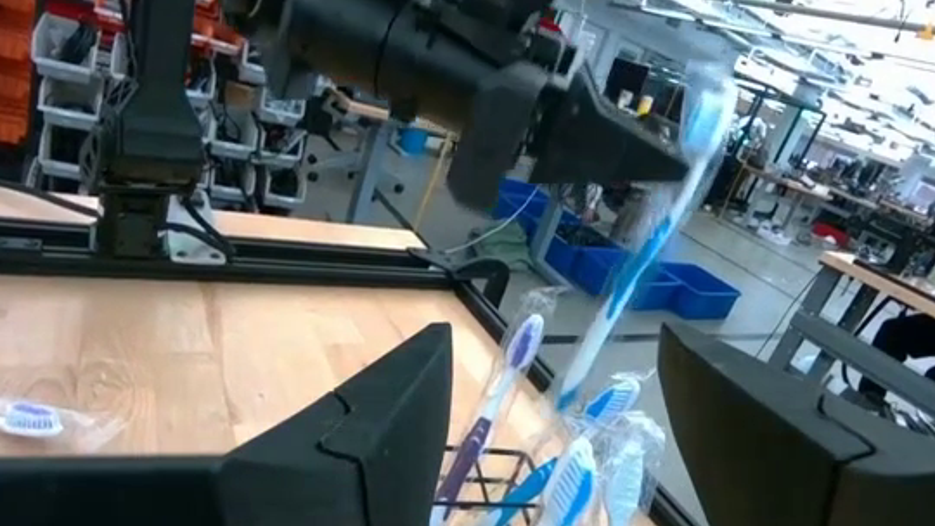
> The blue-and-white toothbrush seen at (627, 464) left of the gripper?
nope
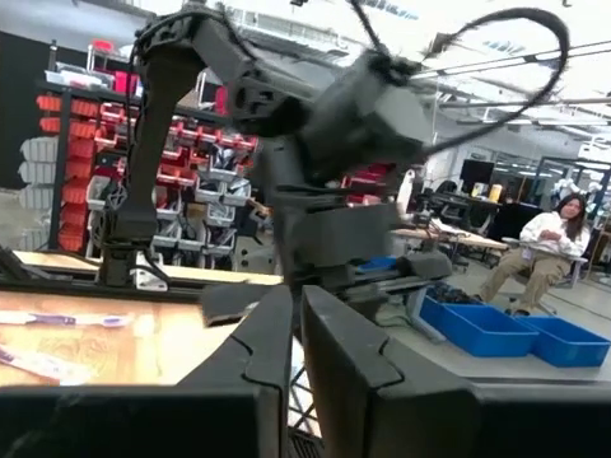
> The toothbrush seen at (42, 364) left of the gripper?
yep
